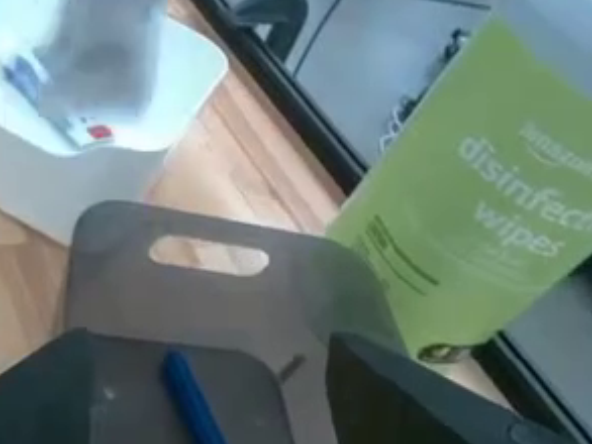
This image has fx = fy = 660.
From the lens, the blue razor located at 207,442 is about 27.8 centimetres away.
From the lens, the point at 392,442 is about 8.5 centimetres away.
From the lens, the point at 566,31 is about 27.5 centimetres away.
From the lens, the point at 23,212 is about 32.4 centimetres away.
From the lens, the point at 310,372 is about 32.6 centimetres away.
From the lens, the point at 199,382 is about 31.4 centimetres away.
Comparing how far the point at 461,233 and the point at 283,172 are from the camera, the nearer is the point at 461,233.
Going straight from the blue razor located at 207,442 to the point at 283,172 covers 24.8 centimetres.
